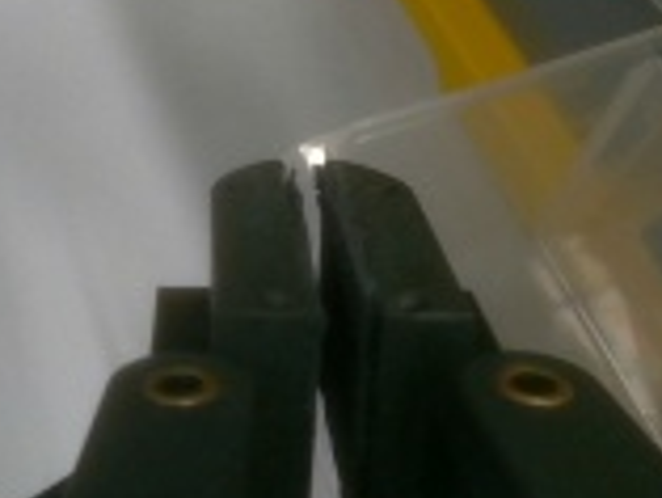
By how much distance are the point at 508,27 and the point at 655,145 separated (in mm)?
97

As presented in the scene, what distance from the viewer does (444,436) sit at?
75 mm

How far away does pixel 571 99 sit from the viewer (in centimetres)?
18.3

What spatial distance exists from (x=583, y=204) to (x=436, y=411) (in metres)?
0.157

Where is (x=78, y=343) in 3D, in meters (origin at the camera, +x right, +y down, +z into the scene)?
(-0.068, 0.025, 0.241)

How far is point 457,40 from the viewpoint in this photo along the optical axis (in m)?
0.275

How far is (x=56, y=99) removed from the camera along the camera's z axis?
27.4cm

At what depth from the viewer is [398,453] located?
0.079 m

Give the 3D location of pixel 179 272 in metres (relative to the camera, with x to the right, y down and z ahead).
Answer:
(-0.043, 0.006, 0.255)

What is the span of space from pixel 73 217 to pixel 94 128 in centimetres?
3.1

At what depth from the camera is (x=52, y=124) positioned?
0.270 m

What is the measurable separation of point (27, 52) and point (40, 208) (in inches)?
2.27

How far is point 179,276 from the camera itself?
25.4 cm

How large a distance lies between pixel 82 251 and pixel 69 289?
0.012 m

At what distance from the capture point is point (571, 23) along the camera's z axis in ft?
0.815

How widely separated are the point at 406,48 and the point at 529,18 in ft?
0.159

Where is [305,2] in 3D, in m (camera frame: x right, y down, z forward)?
(-0.009, -0.084, 0.306)

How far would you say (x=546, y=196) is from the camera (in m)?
0.221
